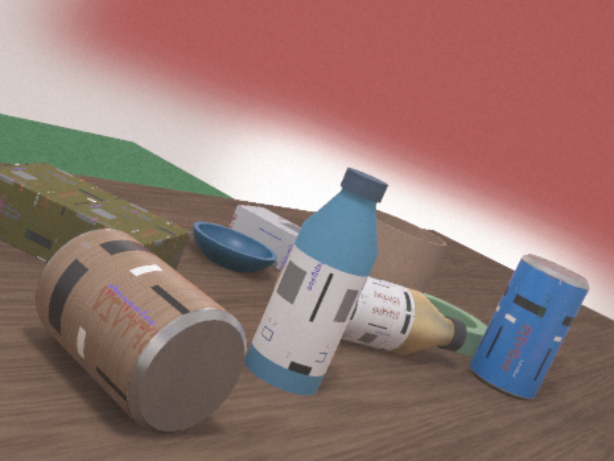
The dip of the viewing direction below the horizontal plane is 10 degrees.
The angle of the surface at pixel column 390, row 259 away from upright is 1 degree.
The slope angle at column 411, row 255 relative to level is 90 degrees.
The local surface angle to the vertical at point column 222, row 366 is 0 degrees.
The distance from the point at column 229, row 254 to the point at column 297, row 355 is 240 mm.
